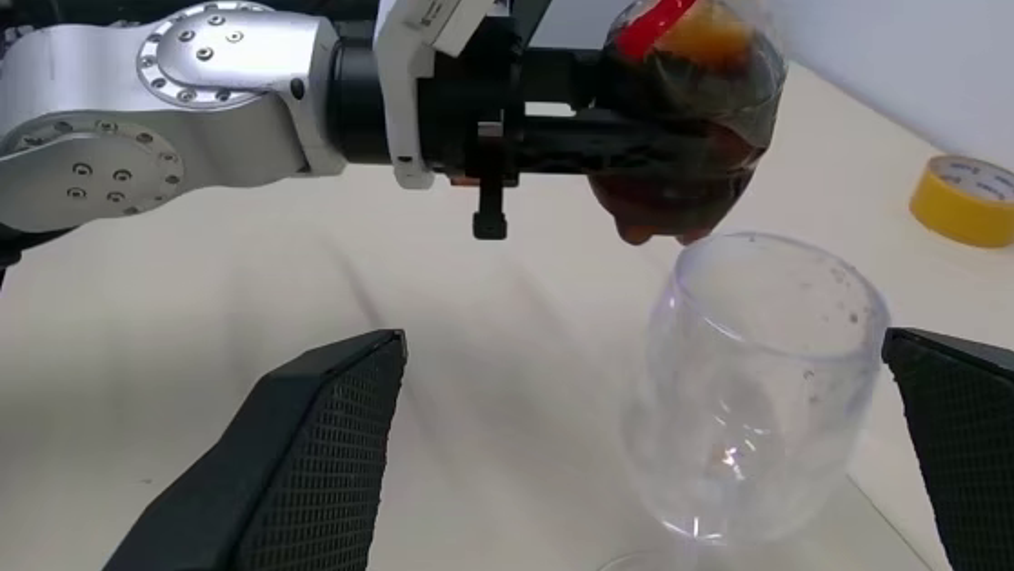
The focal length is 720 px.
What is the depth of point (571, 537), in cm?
32.0
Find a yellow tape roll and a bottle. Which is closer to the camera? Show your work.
Yellow tape roll: pixel (967, 200), depth ≈ 56.0 cm
Bottle: pixel (693, 64), depth ≈ 23.6 cm
Comparison: 23.6 < 56.0
Closer: bottle
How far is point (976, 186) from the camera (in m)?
0.577
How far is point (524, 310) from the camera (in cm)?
44.0
